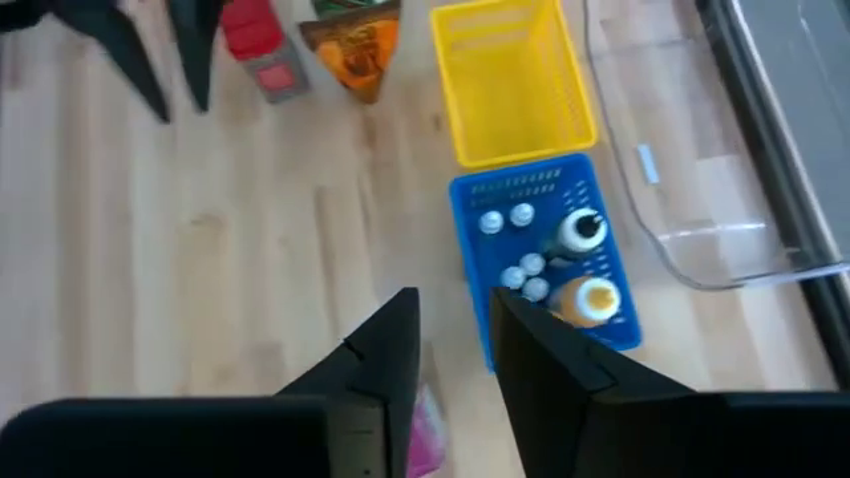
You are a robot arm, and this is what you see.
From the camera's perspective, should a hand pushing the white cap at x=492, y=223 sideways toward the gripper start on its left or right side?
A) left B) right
B
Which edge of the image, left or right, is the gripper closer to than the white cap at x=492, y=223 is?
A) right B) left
B
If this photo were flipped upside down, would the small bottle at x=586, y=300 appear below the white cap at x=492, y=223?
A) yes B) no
B
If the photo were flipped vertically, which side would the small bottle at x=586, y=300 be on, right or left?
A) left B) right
B
